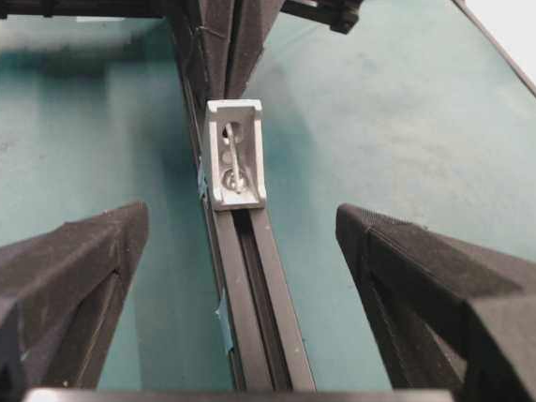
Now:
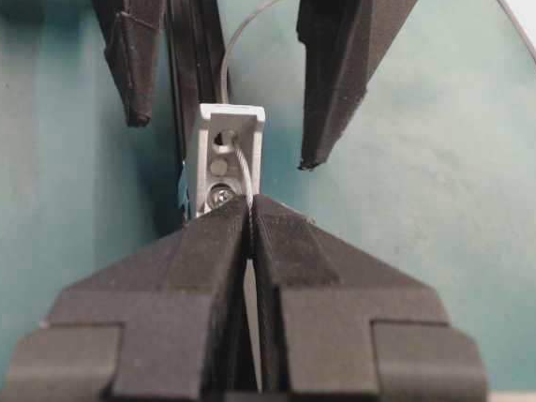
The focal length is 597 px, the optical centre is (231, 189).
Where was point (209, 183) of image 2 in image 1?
[222, 169]
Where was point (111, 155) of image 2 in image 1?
[141, 171]
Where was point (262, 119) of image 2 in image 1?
[259, 109]
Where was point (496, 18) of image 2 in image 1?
[471, 35]
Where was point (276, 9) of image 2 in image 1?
[273, 47]
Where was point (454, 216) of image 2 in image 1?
[446, 197]
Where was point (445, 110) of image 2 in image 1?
[431, 113]
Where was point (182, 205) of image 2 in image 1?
[202, 194]
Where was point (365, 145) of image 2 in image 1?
[361, 147]
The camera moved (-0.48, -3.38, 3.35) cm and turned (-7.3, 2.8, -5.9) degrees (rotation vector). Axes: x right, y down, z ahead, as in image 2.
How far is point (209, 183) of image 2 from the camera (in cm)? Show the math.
In image 1: (222, 169)
Lens distortion: small
With the camera's turn undone = (222, 169) rotated by (7.3, -2.8, 5.9) degrees = (199, 90)
Parallax in y = 90 − 183 = -93 px
Pixels from centre = 90 − 189 = -99 px
Depth = (focal length × move down − pixels from centre × move ahead) ÷ parallax = (597 × (-3.38) − (-99) × 3.35) ÷ (-93) = (-2017.86 − (-331.65)) ÷ (-93) = -1686.21 ÷ (-93) = 18.1 cm
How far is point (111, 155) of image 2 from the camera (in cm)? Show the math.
In image 1: (141, 171)
Lens distortion: small
With the camera's turn undone = (141, 171) rotated by (7.3, -2.8, 5.9) degrees = (116, 83)
Parallax in y = 83 − 155 = -72 px
Pixels from centre = 83 − 189 = -106 px
Depth = (focal length × move down − pixels from centre × move ahead) ÷ parallax = (597 × (-3.38) − (-106) × 3.35) ÷ (-72) = (-2017.86 − (-355.1)) ÷ (-72) = -1662.76 ÷ (-72) = 23.1 cm
